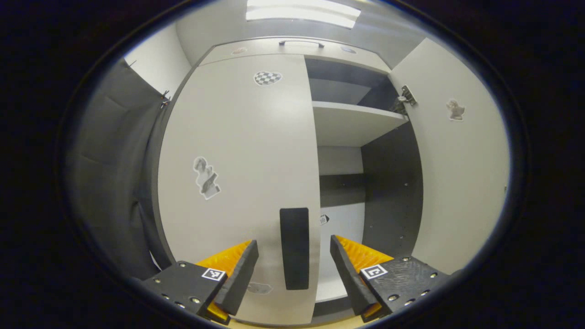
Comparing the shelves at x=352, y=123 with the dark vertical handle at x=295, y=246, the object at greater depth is the shelves.
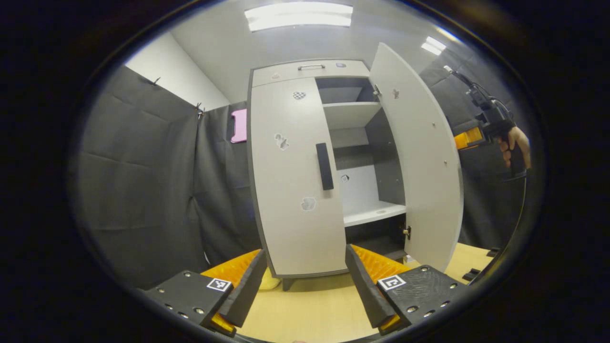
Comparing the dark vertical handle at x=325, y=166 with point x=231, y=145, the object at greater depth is point x=231, y=145.
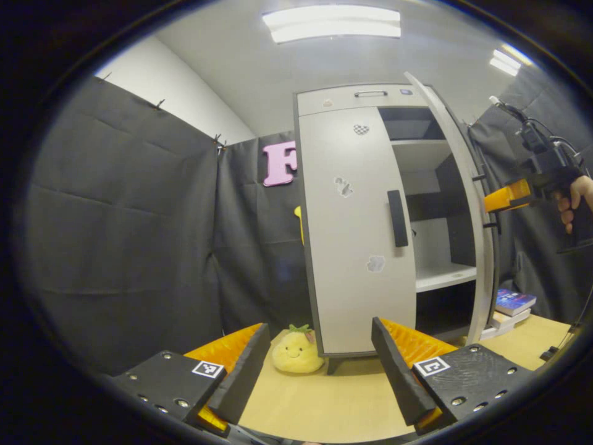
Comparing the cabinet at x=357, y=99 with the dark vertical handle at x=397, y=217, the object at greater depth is the cabinet.
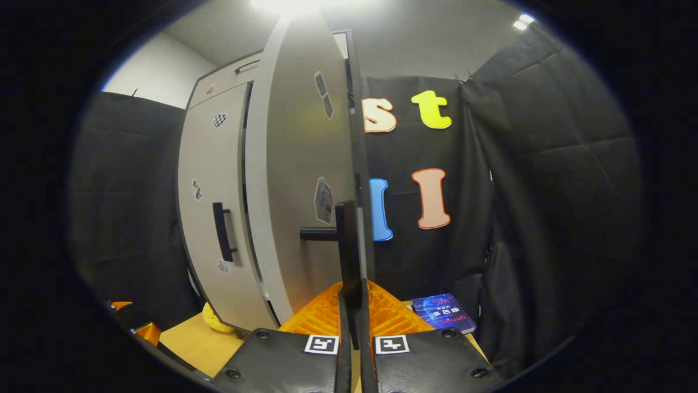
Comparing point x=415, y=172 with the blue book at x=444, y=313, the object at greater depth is point x=415, y=172.
